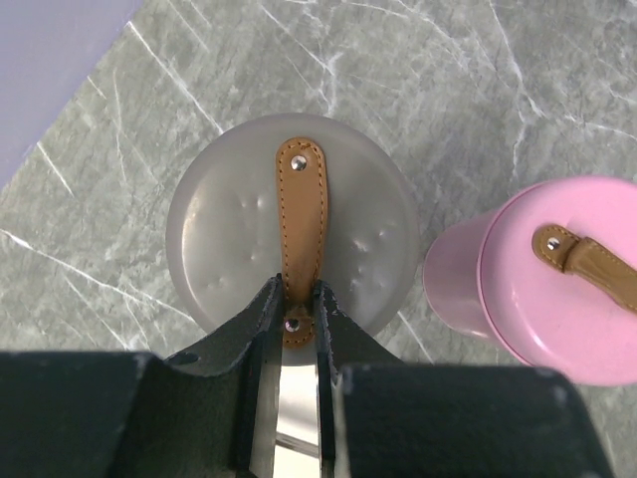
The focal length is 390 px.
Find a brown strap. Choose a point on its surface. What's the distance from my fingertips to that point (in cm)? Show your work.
Where the fingertips would meet: pixel (301, 288), depth ≈ 14.9 cm
Brown strap: pixel (302, 173), depth ≈ 14.9 cm
Forward = object depth − fingertip depth = 14.9 − 14.9 = 0.0 cm
Right of the fingertips ≈ 0.0 cm
Down from the fingertips ≈ -4.4 cm
Distance = √(forward² + right² + down²) = √(0.0² + 0.0² + (-4.4)²) = 4.4 cm
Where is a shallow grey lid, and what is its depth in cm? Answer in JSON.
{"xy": [222, 234], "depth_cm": 15.5}
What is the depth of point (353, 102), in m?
0.370
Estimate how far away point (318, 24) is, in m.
0.378
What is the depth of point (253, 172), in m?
0.154
